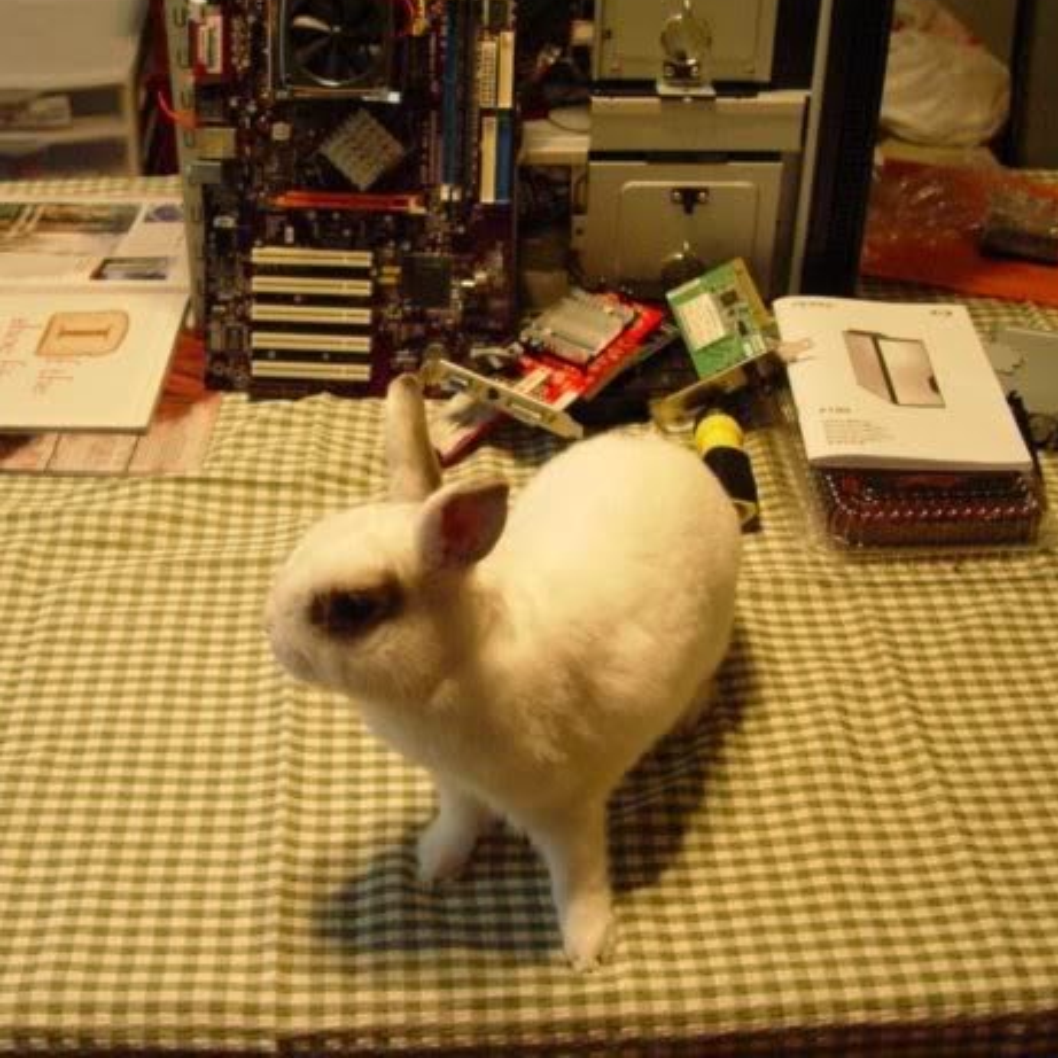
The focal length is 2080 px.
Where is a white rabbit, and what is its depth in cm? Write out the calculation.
Location: (519, 634)
Opposite edges: (409, 377), (593, 965)
Size in pixels = sqrt((593 - 409)^2 + (965 - 377)^2) = 616 px
Real size ≈ 32.2 cm
Distance from the camera = focal length * real size / size in pixels = 2080 * 32.2 / 616 = 108.7 cm
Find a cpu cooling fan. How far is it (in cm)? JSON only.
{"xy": [336, 37], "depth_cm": 140.2}
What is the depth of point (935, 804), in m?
1.226
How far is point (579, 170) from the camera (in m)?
1.506
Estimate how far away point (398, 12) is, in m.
1.408
